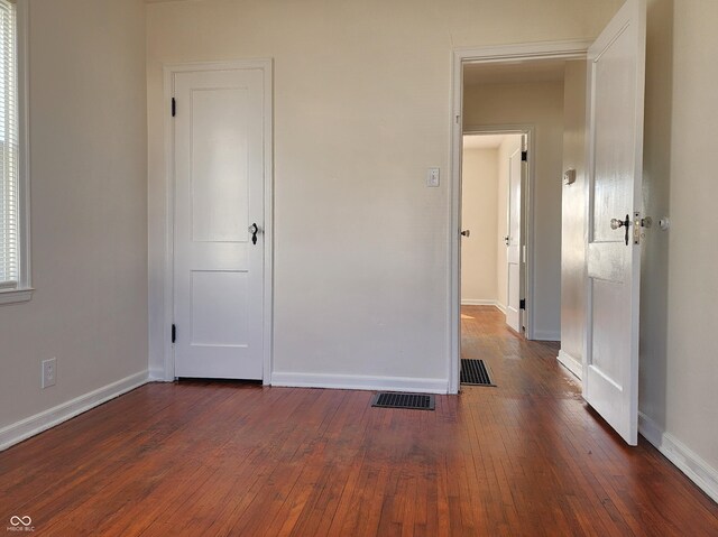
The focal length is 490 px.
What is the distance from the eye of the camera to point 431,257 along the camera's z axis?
9.55 feet

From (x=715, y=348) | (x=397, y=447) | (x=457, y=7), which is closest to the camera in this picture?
(x=715, y=348)

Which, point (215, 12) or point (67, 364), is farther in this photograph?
point (215, 12)

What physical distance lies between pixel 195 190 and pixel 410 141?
1.38 meters

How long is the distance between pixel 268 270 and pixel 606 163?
1964mm

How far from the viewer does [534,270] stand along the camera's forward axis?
4.77 meters

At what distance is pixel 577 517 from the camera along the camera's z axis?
1562 millimetres

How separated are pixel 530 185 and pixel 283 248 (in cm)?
286

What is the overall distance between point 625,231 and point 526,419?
40.8 inches

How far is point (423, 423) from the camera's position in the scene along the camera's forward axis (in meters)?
2.42

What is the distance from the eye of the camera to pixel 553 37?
278 cm

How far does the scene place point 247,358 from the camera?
10.2 ft

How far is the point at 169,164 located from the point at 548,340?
144 inches

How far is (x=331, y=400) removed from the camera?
276 cm

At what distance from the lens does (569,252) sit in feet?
12.0

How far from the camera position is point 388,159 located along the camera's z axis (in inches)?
115

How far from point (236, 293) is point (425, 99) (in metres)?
1.66

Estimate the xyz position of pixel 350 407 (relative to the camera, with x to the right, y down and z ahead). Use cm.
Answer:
(-5, 75, 265)

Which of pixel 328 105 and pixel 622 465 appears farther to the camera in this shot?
pixel 328 105

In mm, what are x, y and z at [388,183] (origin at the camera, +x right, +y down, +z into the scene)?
(178, -510, 2936)

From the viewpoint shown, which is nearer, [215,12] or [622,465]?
[622,465]

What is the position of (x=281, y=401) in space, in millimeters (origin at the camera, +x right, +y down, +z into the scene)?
(-435, 745, 2738)

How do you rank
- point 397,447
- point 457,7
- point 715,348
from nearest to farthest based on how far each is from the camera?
point 715,348 < point 397,447 < point 457,7
